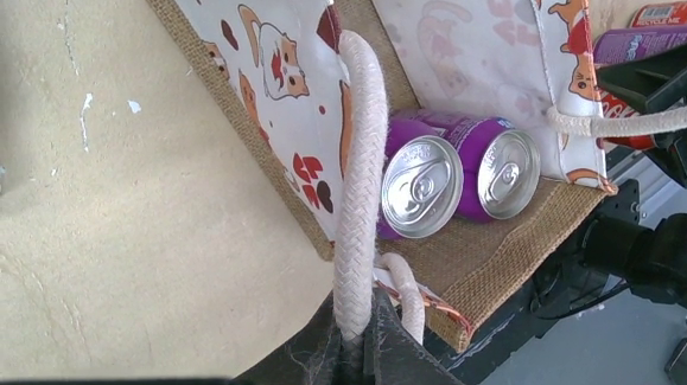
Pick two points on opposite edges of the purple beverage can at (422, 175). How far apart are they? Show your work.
Actual span ≈ 5.8 cm
Opposite edges: (417, 236), (427, 126)
Apparent span = √((427 − 417)² + (236 − 126)²) = 110 px
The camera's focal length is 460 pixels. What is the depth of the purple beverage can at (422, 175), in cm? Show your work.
Distance = focal length × actual span ÷ apparent span = 460 × 5.8 ÷ 110 = 24.3 cm
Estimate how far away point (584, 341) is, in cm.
61.0
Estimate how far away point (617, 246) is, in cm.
48.8
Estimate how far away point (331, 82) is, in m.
0.164
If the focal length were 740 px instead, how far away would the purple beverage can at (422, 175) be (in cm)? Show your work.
Distance = focal length × actual span ÷ apparent span = 740 × 5.8 ÷ 110 = 39.0 cm
